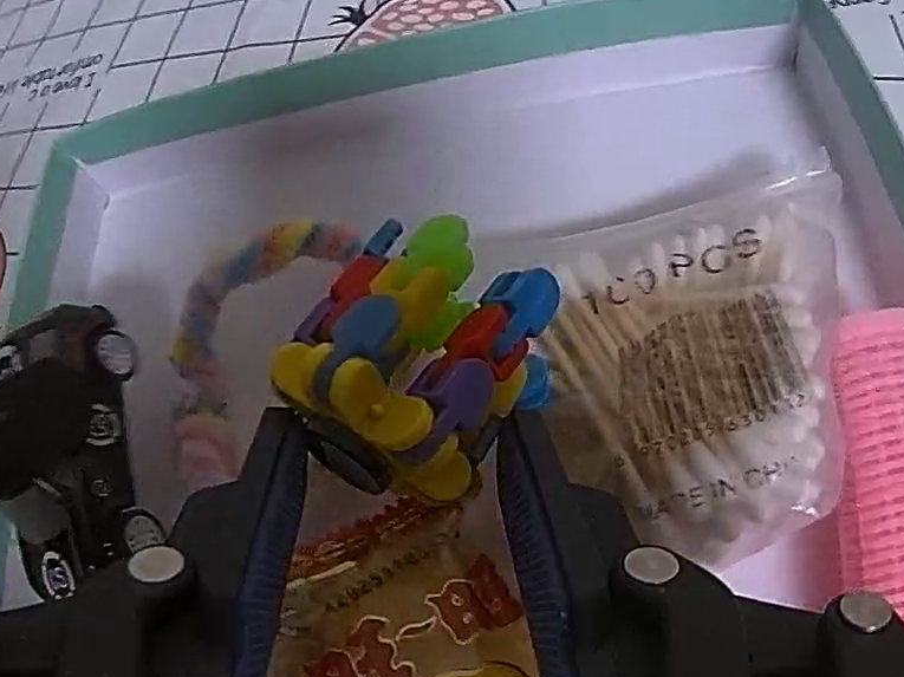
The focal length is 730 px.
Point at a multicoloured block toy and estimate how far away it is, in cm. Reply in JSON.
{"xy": [409, 420], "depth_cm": 10.2}
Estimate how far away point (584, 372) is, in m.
0.132
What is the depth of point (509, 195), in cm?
18.7
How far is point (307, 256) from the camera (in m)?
0.175
